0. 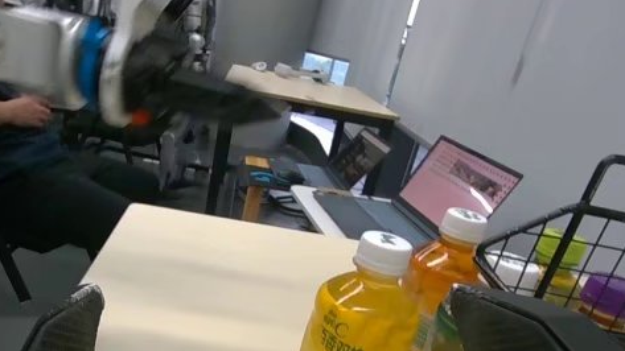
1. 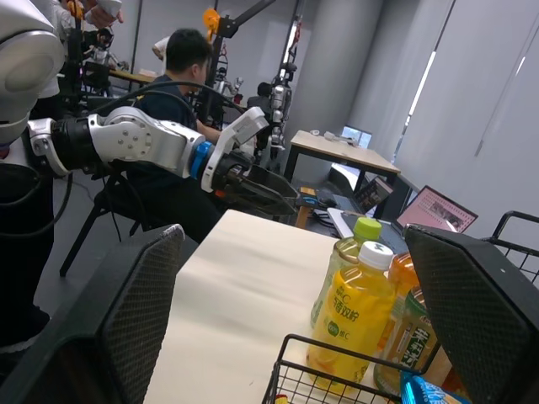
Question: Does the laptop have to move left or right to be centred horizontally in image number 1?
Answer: left

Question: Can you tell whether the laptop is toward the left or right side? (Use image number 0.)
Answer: right

